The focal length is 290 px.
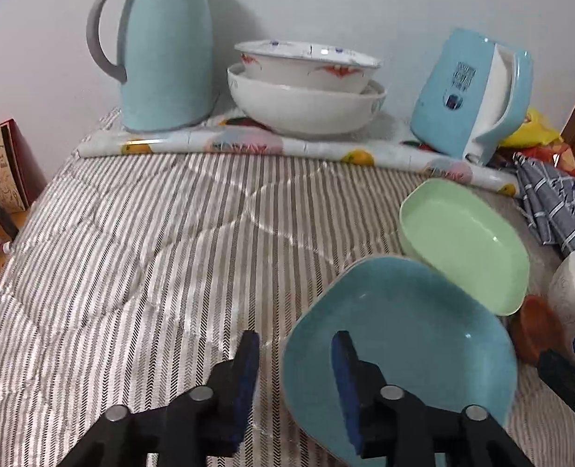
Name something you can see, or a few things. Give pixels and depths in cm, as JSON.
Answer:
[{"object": "green plate", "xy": [464, 242], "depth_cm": 26.3}]

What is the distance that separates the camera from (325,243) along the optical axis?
236 millimetres

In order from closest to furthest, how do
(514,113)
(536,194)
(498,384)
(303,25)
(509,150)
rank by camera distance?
(498,384) → (514,113) → (536,194) → (303,25) → (509,150)

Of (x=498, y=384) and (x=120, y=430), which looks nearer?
(x=120, y=430)

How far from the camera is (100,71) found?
35.6 cm

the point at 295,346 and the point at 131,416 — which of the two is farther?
the point at 295,346

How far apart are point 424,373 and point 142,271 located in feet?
0.713

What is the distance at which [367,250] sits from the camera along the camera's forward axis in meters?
0.235

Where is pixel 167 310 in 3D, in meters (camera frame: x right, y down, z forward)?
(-0.083, 0.051, 0.181)

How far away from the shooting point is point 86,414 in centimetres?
12.2

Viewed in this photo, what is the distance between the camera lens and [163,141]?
0.287 m

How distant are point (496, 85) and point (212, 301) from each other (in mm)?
412

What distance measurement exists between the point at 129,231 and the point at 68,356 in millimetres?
118

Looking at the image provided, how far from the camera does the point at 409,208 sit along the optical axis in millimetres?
268

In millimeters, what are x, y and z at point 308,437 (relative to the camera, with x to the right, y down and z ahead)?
(11, 118, 135)

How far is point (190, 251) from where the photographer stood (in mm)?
216

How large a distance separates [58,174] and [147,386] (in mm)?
290

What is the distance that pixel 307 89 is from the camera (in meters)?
0.271
